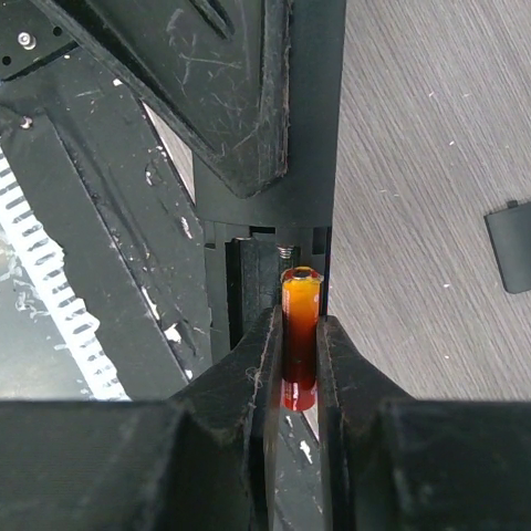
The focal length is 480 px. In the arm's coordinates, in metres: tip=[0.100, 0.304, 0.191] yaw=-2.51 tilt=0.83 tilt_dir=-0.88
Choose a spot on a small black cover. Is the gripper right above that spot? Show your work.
Small black cover: at (519, 229)
Where the gripper would land: (322, 278)
Offset right in the image ≈ 0.129 m
Offset up in the image ≈ 0.034 m
Image right, in the arm's axes = (cos(yaw), sin(yaw)) = (cos(-2.51), sin(-2.51)) = (-0.807, -0.590)
Image up, in the arm's axes = (-sin(yaw), cos(yaw)) = (0.590, -0.807)
Move = offset right * image right + offset up * image up = 0.129 * (-0.807, -0.590) + 0.034 * (0.590, -0.807) = (-0.084, -0.104) m
New position = tip + move = (0.100, 0.304) + (-0.084, -0.104) = (0.016, 0.200) m
Distance to move = sqrt((-0.084)^2 + (-0.104)^2) = 0.134 m
Lined up (within 0.02 m)? 0.134 >= 0.02, so no
